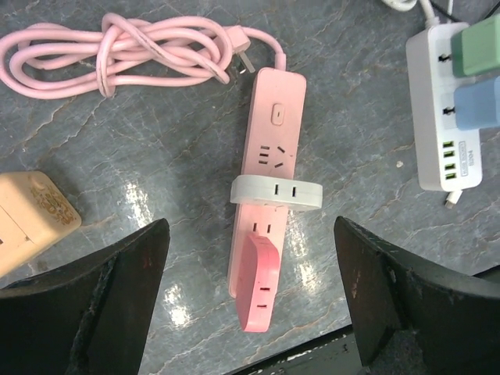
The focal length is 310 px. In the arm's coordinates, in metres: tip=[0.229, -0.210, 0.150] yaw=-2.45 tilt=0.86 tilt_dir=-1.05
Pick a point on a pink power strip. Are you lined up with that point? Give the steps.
Pink power strip: pixel (273, 133)
Going straight down, the gripper lands at: (224, 202)
Offset right in the image ≈ 0.039 m
Offset up in the image ≈ 0.061 m
Image right, in the arm's axes = (cos(yaw), sin(yaw)) = (cos(-2.45), sin(-2.45)) = (-0.770, -0.638)
Image up, in the arm's axes = (-sin(yaw), cos(yaw)) = (0.638, -0.770)
Move = offset right · image right + offset up · image up = 0.039 · (-0.770, -0.638) + 0.061 · (0.638, -0.770) = (0.009, -0.072) m
New position = tip + move = (0.229, -0.210) + (0.009, -0.072) = (0.238, -0.282) m
Length of the move = √(0.009² + (-0.072)²) = 0.073 m
Lined up (within 0.02 m)? 0.073 ≥ 0.02, so no
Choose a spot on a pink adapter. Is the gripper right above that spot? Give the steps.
Pink adapter: pixel (258, 285)
Going straight down, the gripper lands at: (224, 202)
Offset right in the image ≈ 0.015 m
Offset up in the image ≈ -0.051 m
Image right, in the arm's axes = (cos(yaw), sin(yaw)) = (cos(-2.45), sin(-2.45)) = (-0.770, -0.638)
Image up, in the arm's axes = (-sin(yaw), cos(yaw)) = (0.638, -0.770)
Move = offset right · image right + offset up · image up = 0.015 · (-0.770, -0.638) + (-0.051) · (0.638, -0.770) = (-0.044, 0.030) m
New position = tip + move = (0.229, -0.210) + (-0.044, 0.030) = (0.185, -0.180) m
Length of the move = √((-0.044)² + 0.030²) = 0.053 m
Lined up (within 0.02 m)? 0.053 ≥ 0.02, so no
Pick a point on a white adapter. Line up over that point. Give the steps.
White adapter: pixel (276, 192)
Going straight down, the gripper lands at: (224, 202)
Offset right in the image ≈ 0.028 m
Offset up in the image ≈ 0.013 m
Image right, in the arm's axes = (cos(yaw), sin(yaw)) = (cos(-2.45), sin(-2.45)) = (-0.770, -0.638)
Image up, in the arm's axes = (-sin(yaw), cos(yaw)) = (0.638, -0.770)
Move = offset right · image right + offset up · image up = 0.028 · (-0.770, -0.638) + 0.013 · (0.638, -0.770) = (-0.013, -0.028) m
New position = tip + move = (0.229, -0.210) + (-0.013, -0.028) = (0.216, -0.238) m
Length of the move = √((-0.013)² + (-0.028)²) = 0.031 m
Already lined up (within 0.02 m)? 0.031 ≥ 0.02, so no
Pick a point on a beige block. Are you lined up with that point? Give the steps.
Beige block: pixel (31, 215)
Going straight down, the gripper lands at: (224, 202)
Offset right in the image ≈ -0.137 m
Offset up in the image ≈ -0.001 m
Image right, in the arm's axes = (cos(yaw), sin(yaw)) = (cos(-2.45), sin(-2.45)) = (-0.770, -0.638)
Image up, in the arm's axes = (-sin(yaw), cos(yaw)) = (0.638, -0.770)
Move = offset right · image right + offset up · image up = -0.137 · (-0.770, -0.638) + (-0.001) · (0.638, -0.770) = (0.105, 0.088) m
New position = tip + move = (0.229, -0.210) + (0.105, 0.088) = (0.334, -0.122) m
Length of the move = √(0.105² + 0.088²) = 0.137 m
Lined up (within 0.02 m)? 0.137 ≥ 0.02, so no
